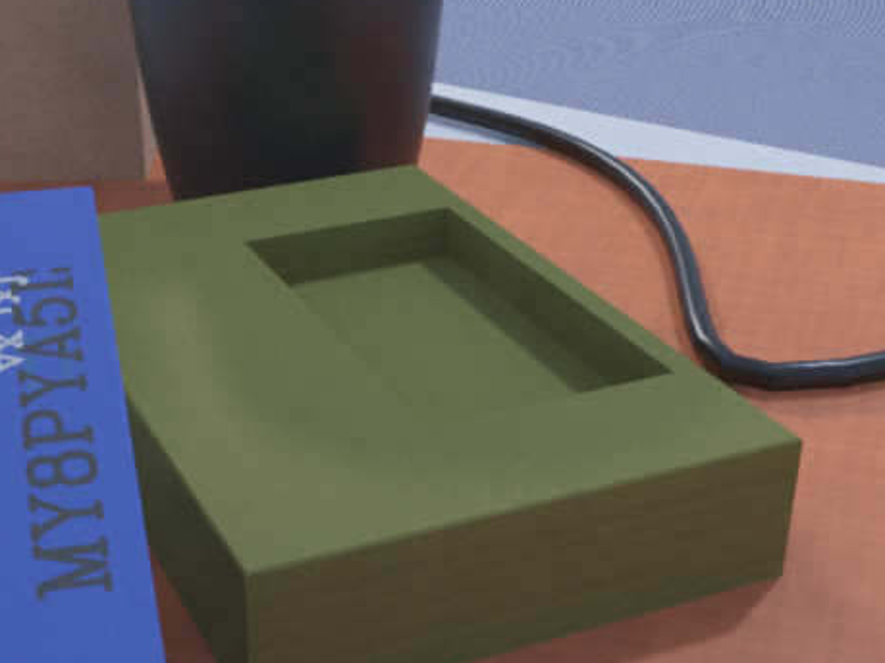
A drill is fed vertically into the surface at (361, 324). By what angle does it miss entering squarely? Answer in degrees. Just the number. 0
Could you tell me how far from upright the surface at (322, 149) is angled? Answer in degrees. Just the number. 8
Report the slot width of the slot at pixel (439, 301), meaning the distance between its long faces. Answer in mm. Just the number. 49
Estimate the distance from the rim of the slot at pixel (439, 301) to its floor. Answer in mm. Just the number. 12
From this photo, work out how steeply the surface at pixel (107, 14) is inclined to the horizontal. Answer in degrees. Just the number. 90
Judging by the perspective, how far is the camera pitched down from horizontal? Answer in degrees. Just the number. 25
